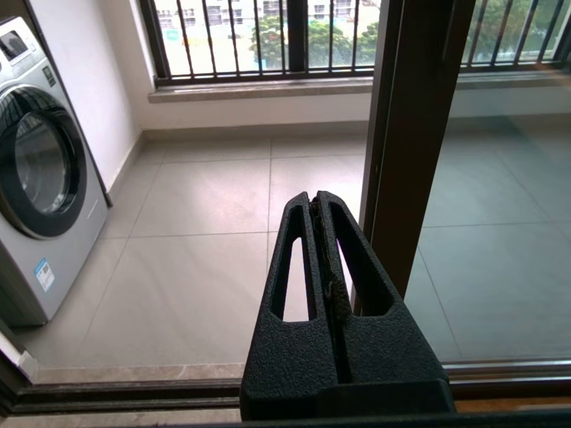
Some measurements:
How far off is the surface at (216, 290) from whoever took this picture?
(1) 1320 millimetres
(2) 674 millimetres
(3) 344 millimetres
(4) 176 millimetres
(1) 1320 millimetres
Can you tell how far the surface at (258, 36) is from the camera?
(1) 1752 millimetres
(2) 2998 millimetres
(1) 1752 millimetres
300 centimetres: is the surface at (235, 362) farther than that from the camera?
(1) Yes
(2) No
(2) No
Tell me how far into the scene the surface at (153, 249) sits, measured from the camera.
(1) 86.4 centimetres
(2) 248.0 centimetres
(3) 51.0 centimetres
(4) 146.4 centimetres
(4) 146.4 centimetres
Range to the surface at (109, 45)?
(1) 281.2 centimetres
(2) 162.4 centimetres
(2) 162.4 centimetres
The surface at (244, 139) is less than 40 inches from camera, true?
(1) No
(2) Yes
(1) No
